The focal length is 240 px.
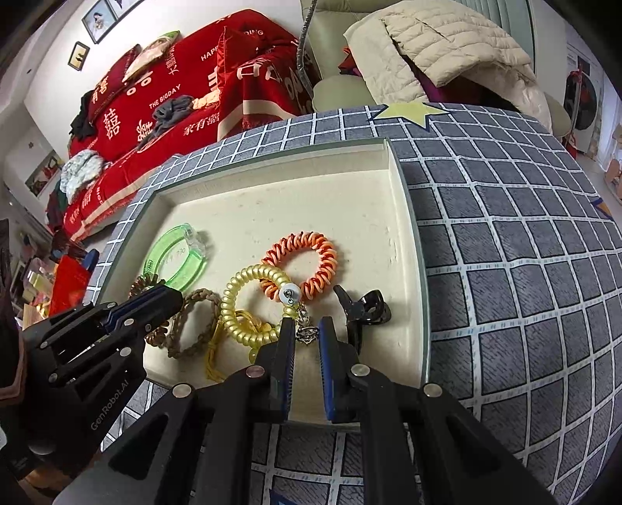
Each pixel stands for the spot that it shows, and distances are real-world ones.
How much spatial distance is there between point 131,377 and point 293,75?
3.537 ft

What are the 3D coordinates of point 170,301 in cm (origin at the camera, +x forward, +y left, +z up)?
(14.5, 9.1, -2.5)

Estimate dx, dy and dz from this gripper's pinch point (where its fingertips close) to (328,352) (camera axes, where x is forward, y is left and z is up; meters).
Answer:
(-0.039, -0.008, 0.002)

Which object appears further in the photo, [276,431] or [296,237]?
[296,237]

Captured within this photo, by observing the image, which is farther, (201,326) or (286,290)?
(201,326)

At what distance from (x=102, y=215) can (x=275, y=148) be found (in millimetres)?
1664

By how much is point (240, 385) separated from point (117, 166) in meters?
1.695

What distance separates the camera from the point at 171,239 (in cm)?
22.8

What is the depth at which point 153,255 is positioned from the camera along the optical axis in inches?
8.59

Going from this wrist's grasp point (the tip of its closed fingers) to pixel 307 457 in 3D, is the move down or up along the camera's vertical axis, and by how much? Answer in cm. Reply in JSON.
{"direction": "down", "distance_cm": 7.2}

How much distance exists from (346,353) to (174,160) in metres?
0.472

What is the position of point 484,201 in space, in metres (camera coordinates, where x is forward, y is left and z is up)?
(0.157, -0.155, 0.055)

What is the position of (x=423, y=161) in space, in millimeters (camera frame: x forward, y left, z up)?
(201, -119, 104)

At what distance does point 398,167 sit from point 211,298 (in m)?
0.173

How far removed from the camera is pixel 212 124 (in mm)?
808

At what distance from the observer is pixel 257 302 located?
0.541ft

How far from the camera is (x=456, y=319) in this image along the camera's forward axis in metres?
0.122

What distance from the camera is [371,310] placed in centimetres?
12.3

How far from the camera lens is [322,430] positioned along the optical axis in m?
0.111

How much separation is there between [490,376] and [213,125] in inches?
42.12

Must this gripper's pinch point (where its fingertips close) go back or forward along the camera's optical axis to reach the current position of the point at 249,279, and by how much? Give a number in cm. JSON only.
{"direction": "forward", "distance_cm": 3.1}

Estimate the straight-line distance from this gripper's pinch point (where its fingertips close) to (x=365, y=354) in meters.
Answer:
0.037

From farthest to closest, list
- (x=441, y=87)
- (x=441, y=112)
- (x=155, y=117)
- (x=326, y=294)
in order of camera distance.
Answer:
1. (x=155, y=117)
2. (x=441, y=87)
3. (x=441, y=112)
4. (x=326, y=294)

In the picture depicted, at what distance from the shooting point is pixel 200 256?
200 mm

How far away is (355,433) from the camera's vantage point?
105 millimetres

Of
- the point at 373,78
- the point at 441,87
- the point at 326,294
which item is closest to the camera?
the point at 326,294
